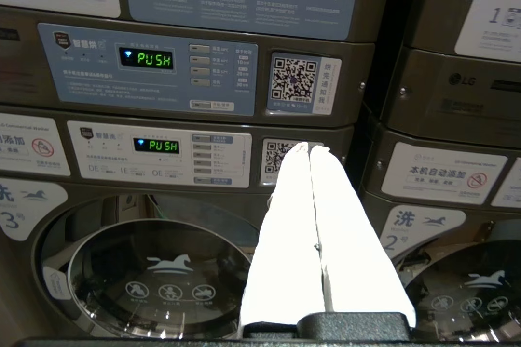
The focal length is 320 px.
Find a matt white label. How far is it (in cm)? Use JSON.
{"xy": [441, 175], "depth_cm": 56.0}
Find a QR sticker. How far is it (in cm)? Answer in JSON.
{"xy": [293, 81], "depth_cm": 46.7}
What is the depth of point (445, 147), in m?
0.530
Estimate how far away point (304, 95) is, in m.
0.480
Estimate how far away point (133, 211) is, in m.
0.594
